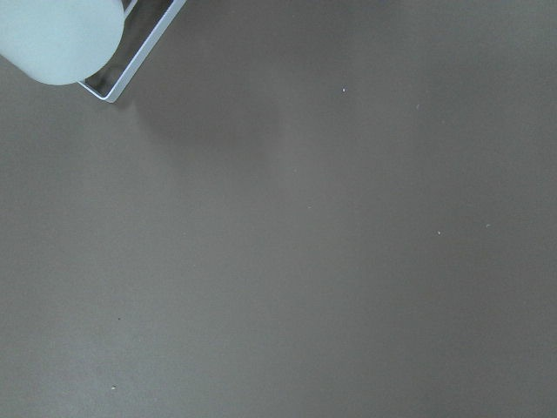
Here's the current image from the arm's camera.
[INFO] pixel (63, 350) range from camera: 35 centimetres.
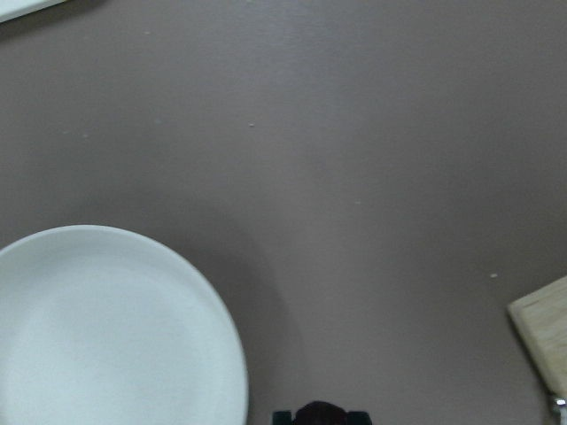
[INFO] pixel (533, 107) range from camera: 29 centimetres.
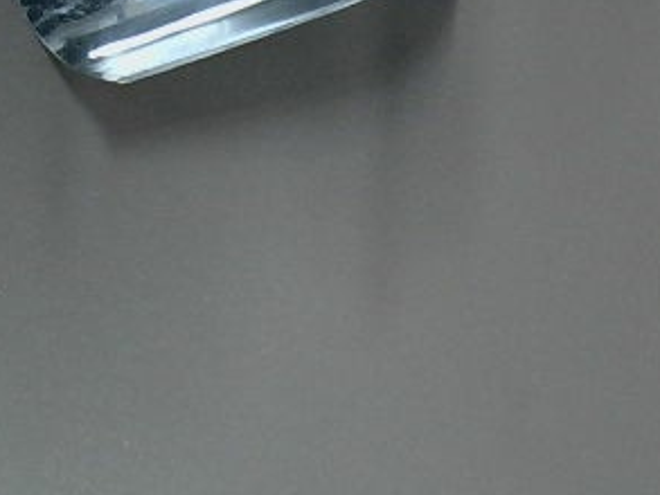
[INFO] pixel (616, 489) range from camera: 36 centimetres.
